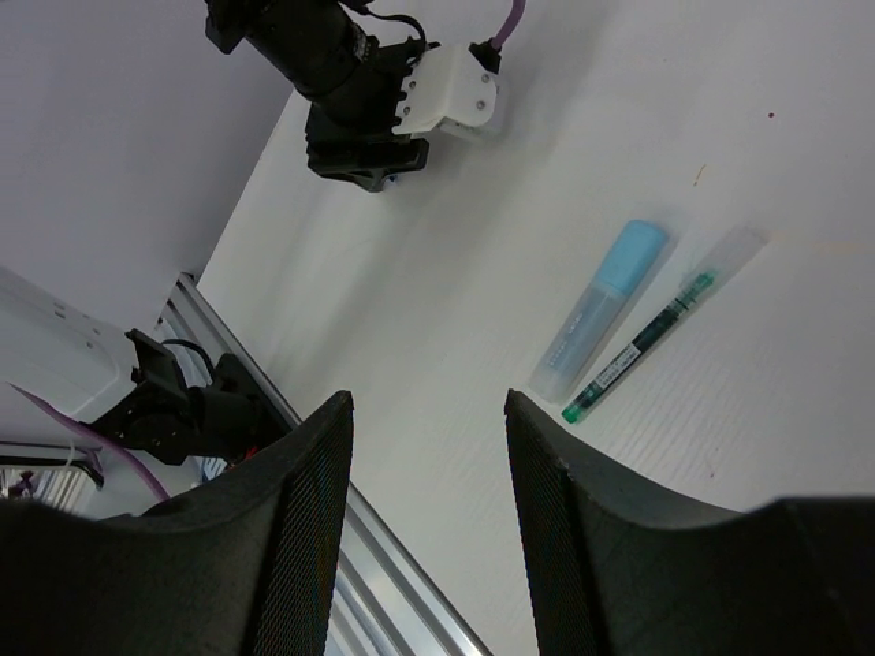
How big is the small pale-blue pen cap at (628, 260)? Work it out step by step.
Real size ≈ 4.2 cm
Edges: (612, 287), (652, 224)
Size in pixels = sqrt((652 - 612)^2 + (287 - 224)^2) = 75 px
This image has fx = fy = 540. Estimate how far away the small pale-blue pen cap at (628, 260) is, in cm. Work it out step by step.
Depth = focal length * real size / size in pixels = 540 * 4.2 / 75 = 30.2 cm
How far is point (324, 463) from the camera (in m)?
0.108
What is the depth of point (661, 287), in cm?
30.1
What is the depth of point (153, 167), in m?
0.651
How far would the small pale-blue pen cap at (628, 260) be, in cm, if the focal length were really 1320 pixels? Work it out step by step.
Depth = focal length * real size / size in pixels = 1320 * 4.2 / 75 = 73.9 cm
